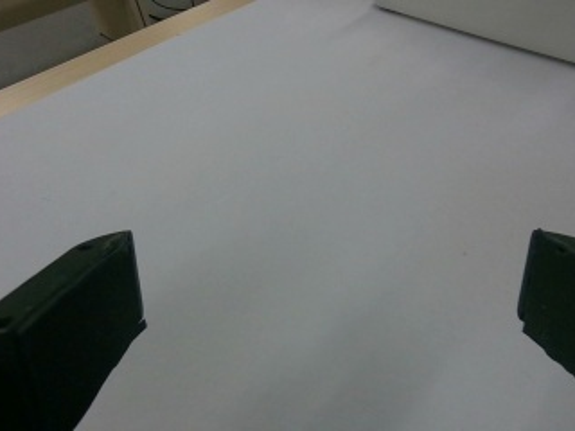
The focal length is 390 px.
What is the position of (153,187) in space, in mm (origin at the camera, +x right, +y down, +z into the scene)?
(-88, -18, 260)

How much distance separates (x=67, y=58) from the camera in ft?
5.921

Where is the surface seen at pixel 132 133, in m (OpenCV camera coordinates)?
(-0.119, -0.063, 0.301)

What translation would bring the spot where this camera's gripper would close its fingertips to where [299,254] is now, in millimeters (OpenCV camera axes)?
(-6, 14, 104)

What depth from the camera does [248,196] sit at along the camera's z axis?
24.9 centimetres

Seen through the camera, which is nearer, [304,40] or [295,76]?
[295,76]

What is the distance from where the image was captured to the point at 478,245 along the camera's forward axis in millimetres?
211

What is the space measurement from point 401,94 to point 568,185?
0.452 feet

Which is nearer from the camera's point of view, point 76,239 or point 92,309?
point 92,309

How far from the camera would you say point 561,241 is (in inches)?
2.78

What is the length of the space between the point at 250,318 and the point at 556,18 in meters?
0.320

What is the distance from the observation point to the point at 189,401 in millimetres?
170

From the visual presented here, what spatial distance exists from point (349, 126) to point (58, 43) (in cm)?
213.4

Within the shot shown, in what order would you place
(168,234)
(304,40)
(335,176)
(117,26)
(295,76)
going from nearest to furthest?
1. (168,234)
2. (335,176)
3. (295,76)
4. (304,40)
5. (117,26)

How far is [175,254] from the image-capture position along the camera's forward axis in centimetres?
22.3

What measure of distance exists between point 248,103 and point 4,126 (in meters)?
0.196

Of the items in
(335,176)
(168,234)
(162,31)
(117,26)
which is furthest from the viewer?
(117,26)

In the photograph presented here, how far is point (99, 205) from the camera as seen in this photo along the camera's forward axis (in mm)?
252

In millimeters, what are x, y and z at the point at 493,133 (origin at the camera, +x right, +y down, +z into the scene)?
(145, -58, 270)

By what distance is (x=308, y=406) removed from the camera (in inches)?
6.49

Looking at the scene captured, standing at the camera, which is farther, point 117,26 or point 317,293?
point 117,26

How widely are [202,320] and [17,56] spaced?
2.190 meters

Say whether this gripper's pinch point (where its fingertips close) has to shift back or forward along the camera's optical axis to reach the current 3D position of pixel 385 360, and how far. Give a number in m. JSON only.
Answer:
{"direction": "forward", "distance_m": 0.062}

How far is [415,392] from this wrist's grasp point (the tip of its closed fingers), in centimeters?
9.6

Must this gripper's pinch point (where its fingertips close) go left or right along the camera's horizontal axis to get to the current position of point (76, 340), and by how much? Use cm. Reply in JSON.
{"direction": "left", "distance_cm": 5.0}

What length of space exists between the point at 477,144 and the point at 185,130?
0.211 meters

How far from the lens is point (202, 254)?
222 mm
